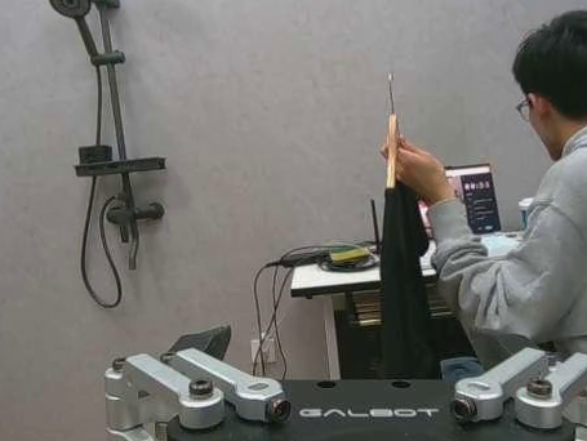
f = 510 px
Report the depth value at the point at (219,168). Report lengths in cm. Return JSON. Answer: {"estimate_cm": 182.9}
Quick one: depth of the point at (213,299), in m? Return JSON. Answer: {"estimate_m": 1.884}
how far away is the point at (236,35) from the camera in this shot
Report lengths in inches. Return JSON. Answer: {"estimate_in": 69.8}
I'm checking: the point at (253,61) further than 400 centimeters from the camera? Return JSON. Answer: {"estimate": false}
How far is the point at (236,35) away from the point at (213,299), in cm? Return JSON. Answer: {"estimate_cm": 94.8}
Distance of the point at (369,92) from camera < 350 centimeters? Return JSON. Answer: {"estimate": true}
